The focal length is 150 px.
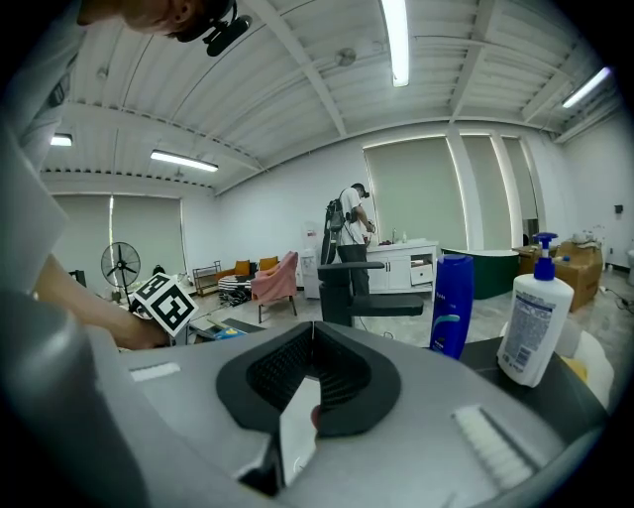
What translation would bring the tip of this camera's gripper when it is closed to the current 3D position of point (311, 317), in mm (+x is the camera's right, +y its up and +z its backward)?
(-10, -829, -1749)

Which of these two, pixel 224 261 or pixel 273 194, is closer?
pixel 273 194

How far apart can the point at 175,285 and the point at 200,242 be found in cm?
419.7

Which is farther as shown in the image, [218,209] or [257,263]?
[218,209]

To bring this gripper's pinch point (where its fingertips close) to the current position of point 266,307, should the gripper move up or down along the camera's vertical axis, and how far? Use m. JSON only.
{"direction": "down", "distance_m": 0.888}

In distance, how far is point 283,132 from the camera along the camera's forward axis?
2.10m

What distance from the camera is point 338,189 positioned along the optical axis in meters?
2.50

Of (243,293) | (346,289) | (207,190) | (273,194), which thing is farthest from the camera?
(207,190)

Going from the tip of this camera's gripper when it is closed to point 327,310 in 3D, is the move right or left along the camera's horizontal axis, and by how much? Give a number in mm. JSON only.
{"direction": "right", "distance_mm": 30}

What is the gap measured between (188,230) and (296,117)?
3.50 metres

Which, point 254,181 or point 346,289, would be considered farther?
point 254,181

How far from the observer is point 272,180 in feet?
9.92

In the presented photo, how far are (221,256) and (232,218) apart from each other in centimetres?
115.2

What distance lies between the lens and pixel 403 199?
84.87 inches

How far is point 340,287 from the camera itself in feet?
0.72

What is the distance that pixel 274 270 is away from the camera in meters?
2.34

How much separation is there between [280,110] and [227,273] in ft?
11.42

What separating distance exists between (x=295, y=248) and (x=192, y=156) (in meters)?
2.67

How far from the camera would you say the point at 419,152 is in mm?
1941

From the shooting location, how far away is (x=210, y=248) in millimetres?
3610

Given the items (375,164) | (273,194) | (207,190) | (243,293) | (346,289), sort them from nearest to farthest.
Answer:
(346,289), (375,164), (243,293), (273,194), (207,190)

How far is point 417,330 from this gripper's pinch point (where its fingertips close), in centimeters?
164.1

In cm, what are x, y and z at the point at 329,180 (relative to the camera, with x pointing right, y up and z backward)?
(29.8, 124.4, -254.6)

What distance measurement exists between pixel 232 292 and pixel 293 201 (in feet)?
7.24

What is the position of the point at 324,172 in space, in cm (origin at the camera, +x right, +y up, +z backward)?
(21.3, 141.2, -256.5)

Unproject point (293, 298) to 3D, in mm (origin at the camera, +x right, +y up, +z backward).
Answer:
(-341, -871, -2591)

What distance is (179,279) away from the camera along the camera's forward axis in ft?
9.31
